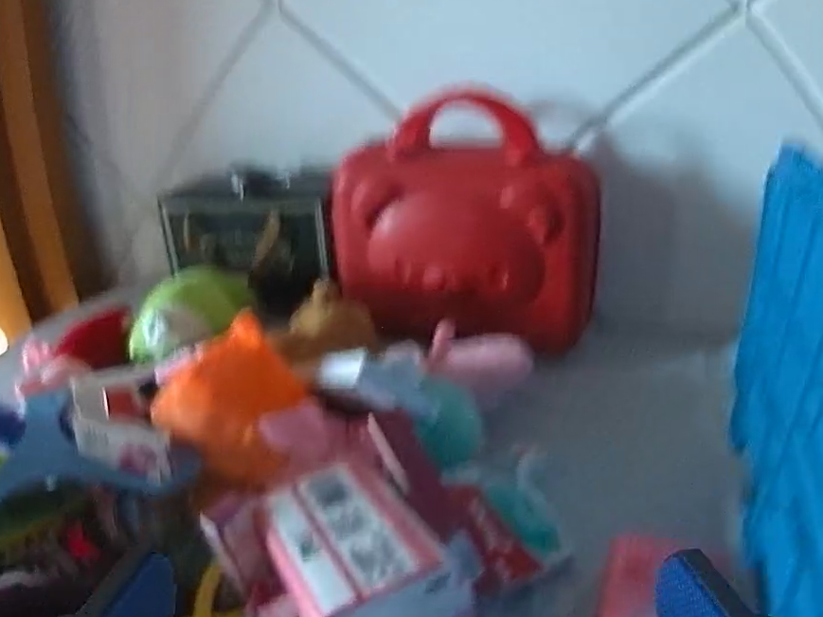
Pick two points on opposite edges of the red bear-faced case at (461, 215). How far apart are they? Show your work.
True size ≈ 29.1 cm
Endpoints: (328, 200), (600, 231)
Size in pixels = sqrt((600 - 328)^2 + (231 - 200)^2) = 274 px
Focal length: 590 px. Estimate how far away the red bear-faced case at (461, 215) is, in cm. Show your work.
Distance = focal length * true size / size in pixels = 590 * 29.1 / 274 = 62.7 cm
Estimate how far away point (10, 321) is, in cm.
91.2
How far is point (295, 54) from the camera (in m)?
0.671
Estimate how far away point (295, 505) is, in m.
0.346
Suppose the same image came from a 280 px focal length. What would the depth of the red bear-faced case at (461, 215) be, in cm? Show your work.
Distance = focal length * true size / size in pixels = 280 * 29.1 / 274 = 29.7 cm
